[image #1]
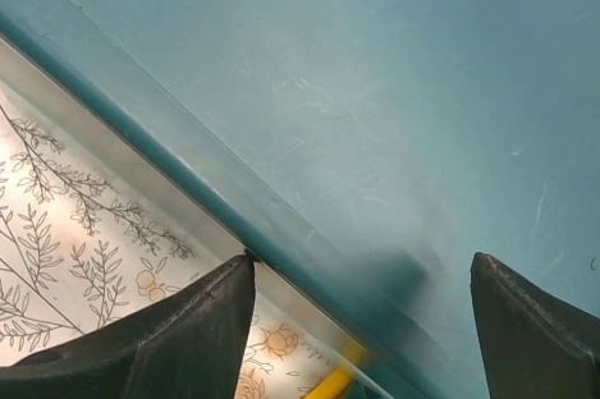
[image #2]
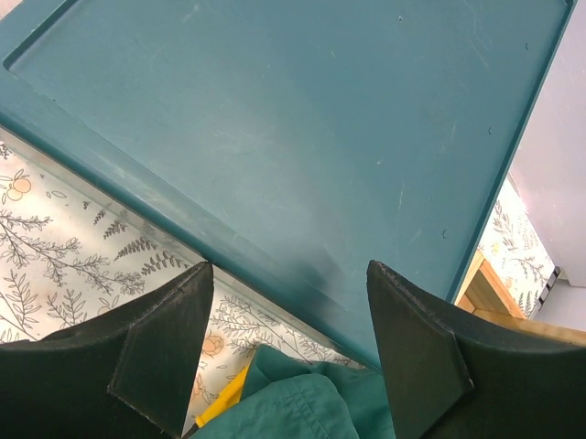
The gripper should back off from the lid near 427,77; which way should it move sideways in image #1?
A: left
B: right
A

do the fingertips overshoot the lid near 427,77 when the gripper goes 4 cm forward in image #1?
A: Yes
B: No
B

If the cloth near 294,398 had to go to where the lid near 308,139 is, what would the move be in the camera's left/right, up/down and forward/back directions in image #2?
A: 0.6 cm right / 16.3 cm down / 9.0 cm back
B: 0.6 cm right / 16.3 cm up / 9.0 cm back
B

